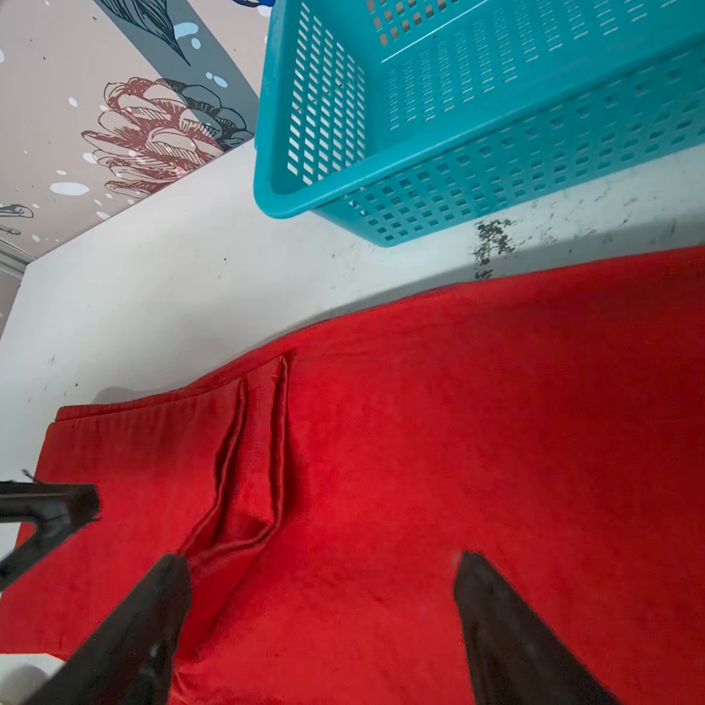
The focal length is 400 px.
Prompt: Which horizontal and vertical shift centers the end effector on the teal basket at x=497, y=67? Roughly is fine.
Response: right: 14 cm / up: 13 cm

Prompt: Would a 10 cm advance of the TCP along its approach vector fall short of the teal basket at x=497, y=67? (Y/N)
Response: Y

